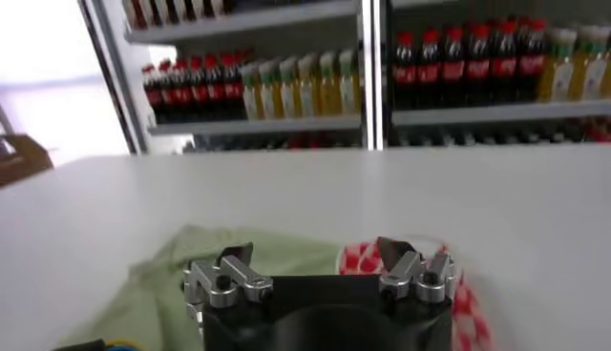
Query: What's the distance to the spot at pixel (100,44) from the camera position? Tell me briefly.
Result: Roughly 111.5 cm from the viewpoint.
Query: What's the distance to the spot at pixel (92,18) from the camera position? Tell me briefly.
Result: Roughly 108.1 cm from the viewpoint.
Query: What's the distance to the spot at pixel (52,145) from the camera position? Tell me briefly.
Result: Roughly 240.0 cm from the viewpoint.
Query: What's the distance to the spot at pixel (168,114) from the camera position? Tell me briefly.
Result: Roughly 101.8 cm from the viewpoint.
